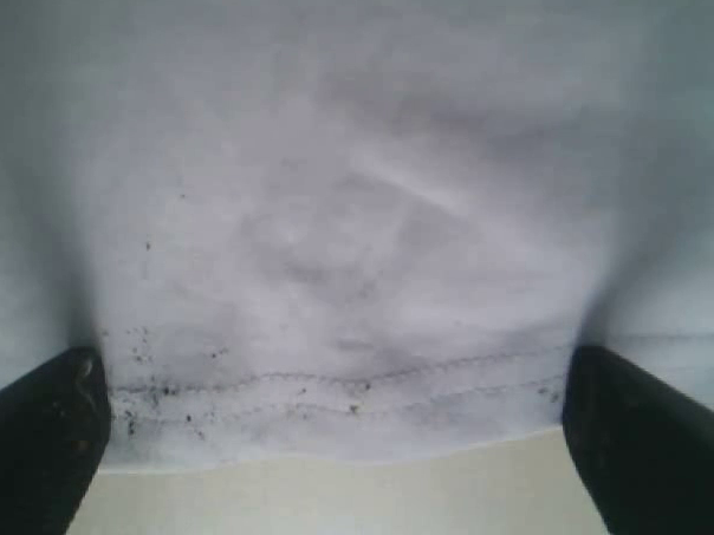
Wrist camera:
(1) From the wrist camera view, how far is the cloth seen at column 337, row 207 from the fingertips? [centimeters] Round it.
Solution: The fingertips are 4 cm from the cloth seen at column 337, row 207.
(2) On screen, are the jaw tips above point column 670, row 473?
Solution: Yes.
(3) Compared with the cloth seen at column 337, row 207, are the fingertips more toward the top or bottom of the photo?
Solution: The fingertips are closer to the bottom edge than the cloth seen at column 337, row 207.
